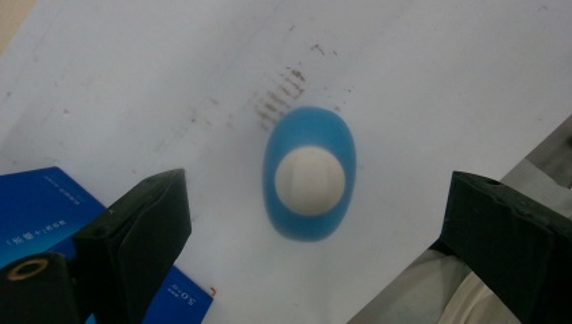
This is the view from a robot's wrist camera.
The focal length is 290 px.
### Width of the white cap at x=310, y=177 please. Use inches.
1.2 in

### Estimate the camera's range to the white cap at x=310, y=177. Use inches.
5.1 in

